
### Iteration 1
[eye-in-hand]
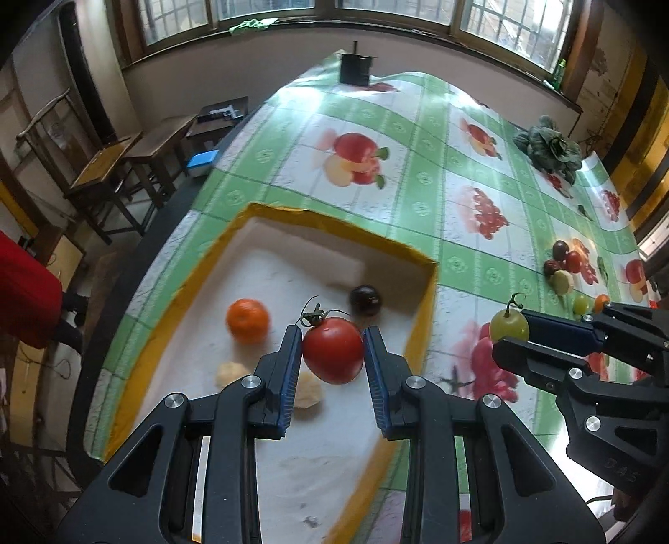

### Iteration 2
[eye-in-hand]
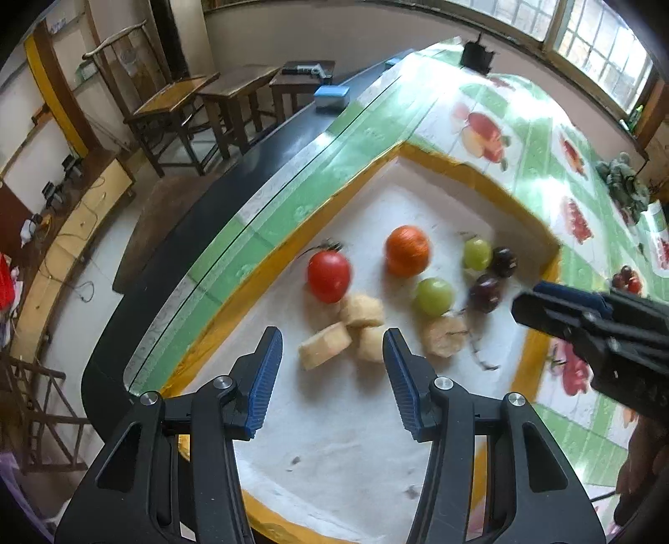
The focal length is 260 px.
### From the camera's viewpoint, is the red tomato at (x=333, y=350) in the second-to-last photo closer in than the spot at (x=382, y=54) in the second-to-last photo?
yes

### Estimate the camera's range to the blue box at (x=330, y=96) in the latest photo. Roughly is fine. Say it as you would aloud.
eleven inches

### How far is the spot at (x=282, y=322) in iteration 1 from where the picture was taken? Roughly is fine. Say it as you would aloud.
eight inches

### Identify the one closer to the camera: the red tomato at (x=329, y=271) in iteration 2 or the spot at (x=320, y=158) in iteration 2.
the red tomato at (x=329, y=271) in iteration 2

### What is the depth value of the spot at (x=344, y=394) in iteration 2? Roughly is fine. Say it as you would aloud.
six inches

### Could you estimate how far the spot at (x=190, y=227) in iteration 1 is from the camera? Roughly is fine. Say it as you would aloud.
ten inches

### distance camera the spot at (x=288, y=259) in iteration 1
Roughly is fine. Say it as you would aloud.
ten inches

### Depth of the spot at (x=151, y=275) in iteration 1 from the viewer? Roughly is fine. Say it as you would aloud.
eight inches

